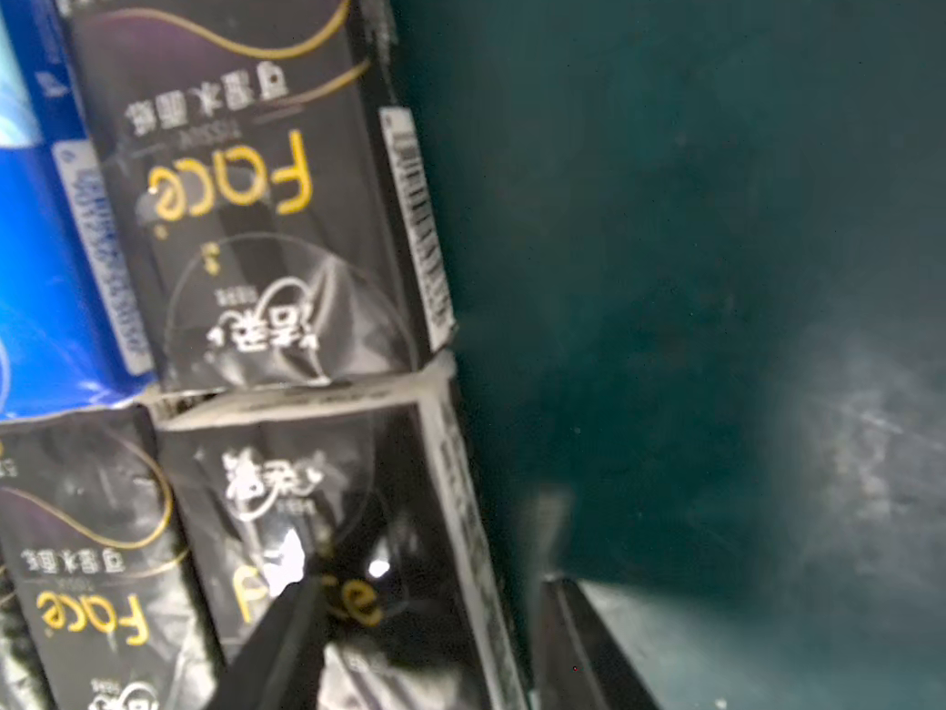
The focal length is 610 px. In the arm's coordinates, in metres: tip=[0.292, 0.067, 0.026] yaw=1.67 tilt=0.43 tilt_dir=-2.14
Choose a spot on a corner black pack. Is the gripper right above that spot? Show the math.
Corner black pack: pixel (409, 685)
Where the gripper would land: (401, 630)
Gap right in the picture ≈ 0.002 m
Gap up in the picture ≈ -0.006 m
Picture right, in the arm's axes = (cos(yaw), sin(yaw)) = (cos(1.67), sin(1.67)) = (-0.099, 0.995)
Picture up, in the arm's axes = (-sin(yaw), cos(yaw)) = (-0.995, -0.099)
Move = gap right · picture right + gap up · picture up = 0.002 · (-0.099, 0.995) + (-0.006) · (-0.995, -0.099) = (0.006, 0.003) m
Target = tip + move = (0.292, 0.067) + (0.006, 0.003) = (0.298, 0.070) m
Distance to move = √(0.006² + 0.003²) = 0.007 m
Lined up (within 0.02 m)? 0.007 < 0.02, so yes
